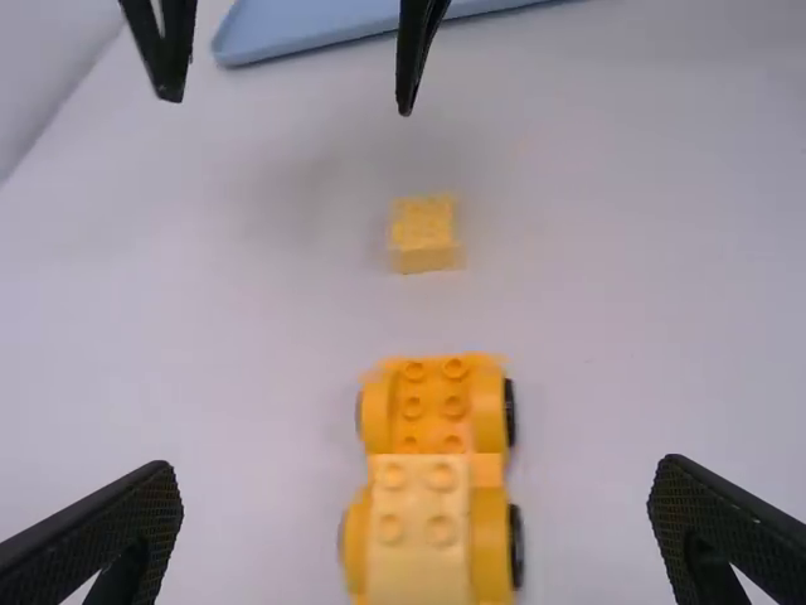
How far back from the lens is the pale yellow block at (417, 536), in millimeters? 151
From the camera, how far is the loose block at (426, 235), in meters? 0.248
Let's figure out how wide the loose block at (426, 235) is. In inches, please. 1.4
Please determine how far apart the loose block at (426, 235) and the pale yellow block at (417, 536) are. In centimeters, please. 14.4
